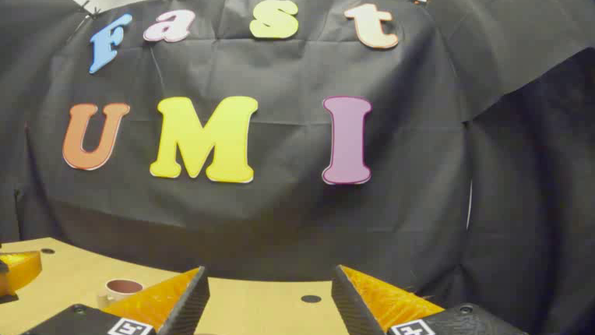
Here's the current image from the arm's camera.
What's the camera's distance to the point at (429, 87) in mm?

approximately 746 millimetres

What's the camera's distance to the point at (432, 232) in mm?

approximately 665 millimetres

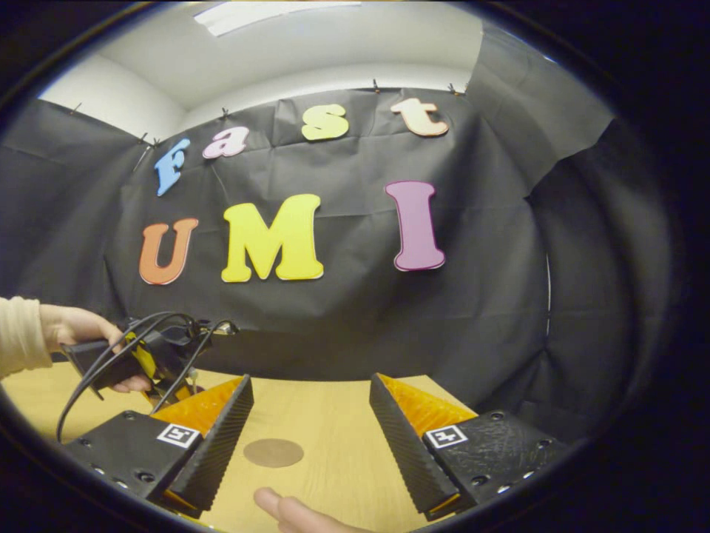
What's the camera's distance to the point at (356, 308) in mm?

approximately 677 millimetres

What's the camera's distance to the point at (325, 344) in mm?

approximately 671 millimetres

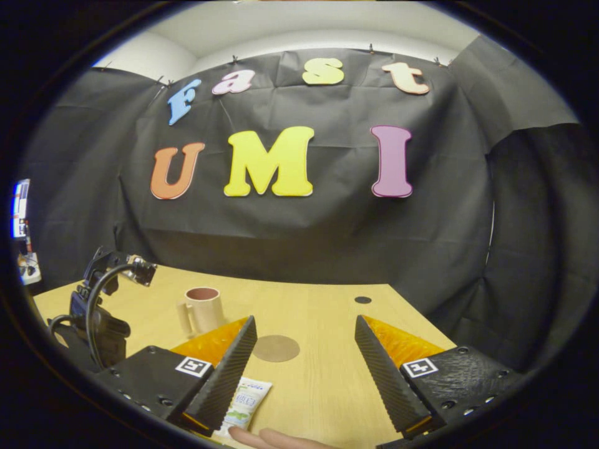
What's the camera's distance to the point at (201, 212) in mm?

approximately 801 millimetres

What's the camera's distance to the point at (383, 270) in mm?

approximately 677 millimetres

